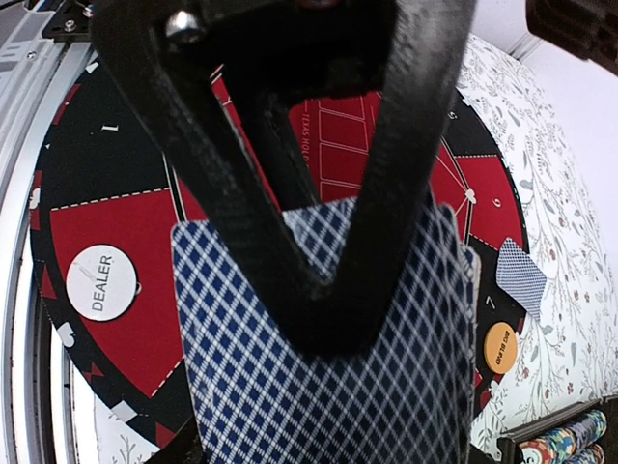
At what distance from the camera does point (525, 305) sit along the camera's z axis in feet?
0.919

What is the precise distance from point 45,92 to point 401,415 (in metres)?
0.320

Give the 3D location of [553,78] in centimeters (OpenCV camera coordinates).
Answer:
(51.6, -32.0, 51.5)

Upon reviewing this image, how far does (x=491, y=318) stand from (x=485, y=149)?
20.3cm

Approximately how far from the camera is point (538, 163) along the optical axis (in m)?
0.404

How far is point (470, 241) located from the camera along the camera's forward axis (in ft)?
0.943

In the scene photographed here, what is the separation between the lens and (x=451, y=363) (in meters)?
0.059

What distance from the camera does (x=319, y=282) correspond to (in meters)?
0.061

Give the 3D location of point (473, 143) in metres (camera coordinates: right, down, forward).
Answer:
(0.192, -0.102, 0.347)

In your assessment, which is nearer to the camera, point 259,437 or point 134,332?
point 259,437

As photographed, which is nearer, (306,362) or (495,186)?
(306,362)

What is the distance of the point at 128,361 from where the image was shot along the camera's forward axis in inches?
6.44

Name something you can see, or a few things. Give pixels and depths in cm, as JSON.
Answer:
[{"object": "orange BIG BLIND disc", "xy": [499, 348], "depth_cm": 25.4}, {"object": "face-down card", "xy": [519, 275], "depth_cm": 29.1}, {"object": "white DEALER disc", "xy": [102, 282], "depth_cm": 17.1}]

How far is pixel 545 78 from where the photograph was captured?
0.535 meters

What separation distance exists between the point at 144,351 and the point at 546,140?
61.6cm

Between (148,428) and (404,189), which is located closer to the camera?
(404,189)

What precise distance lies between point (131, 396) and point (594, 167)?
28.68 inches

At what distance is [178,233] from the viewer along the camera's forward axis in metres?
0.066
